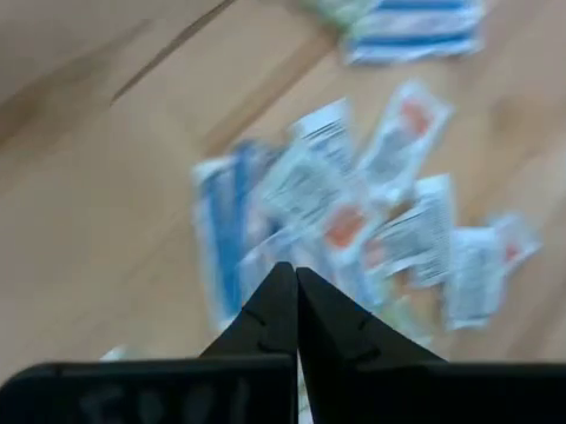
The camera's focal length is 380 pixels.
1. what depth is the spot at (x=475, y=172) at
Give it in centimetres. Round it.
It's roughly 23 centimetres from the lens.
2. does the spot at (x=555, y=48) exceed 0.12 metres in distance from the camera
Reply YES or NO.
YES
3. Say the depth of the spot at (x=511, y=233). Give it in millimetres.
It's 231 millimetres away.
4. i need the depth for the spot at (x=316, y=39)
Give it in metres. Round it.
Maybe 0.18 metres.
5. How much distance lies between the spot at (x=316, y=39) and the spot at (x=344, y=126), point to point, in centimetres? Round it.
Close to 4 centimetres.
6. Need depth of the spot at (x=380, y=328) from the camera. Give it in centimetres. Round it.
7 centimetres.
